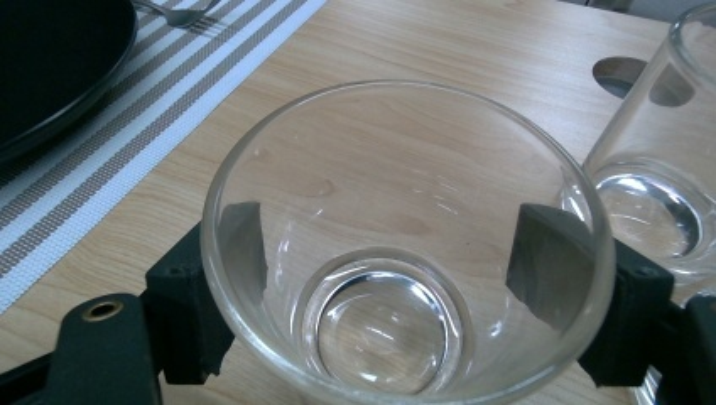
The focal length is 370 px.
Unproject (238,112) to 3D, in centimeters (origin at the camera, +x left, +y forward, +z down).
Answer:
(6.9, 21.5, -5.3)

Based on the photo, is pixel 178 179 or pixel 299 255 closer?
pixel 299 255

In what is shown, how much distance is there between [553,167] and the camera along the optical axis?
8.2 centimetres

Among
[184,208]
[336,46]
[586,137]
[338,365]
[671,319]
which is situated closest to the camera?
[671,319]

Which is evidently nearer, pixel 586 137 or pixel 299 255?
pixel 299 255

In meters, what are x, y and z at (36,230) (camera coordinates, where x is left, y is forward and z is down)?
(0.148, 0.168, 0.013)

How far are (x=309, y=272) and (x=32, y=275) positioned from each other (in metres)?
0.130

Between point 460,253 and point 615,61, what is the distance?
0.223 metres

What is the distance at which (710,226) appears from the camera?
0.493 feet

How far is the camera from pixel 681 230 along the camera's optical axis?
15.4 centimetres

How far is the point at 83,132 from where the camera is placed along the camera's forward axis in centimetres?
20.5

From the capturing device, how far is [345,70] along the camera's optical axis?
23.9 centimetres

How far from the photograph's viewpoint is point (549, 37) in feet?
0.856

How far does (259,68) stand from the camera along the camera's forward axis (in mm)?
240

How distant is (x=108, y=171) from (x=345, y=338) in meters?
0.156

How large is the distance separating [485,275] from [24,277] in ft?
0.608

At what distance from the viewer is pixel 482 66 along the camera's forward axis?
0.791 ft

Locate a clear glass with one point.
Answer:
(384, 333)

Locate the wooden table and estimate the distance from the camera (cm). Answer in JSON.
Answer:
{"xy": [439, 51], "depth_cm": 25.0}
